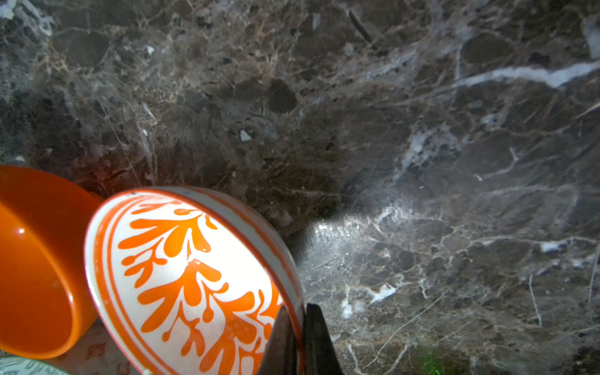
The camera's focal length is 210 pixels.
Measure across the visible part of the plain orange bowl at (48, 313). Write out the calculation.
Real size: about 9.9 cm
Edge pixels: (51, 174), (51, 357)
Apparent size = 357 - 174 = 183 px
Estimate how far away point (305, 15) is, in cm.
10.5
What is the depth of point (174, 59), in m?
0.120
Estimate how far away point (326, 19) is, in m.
0.104
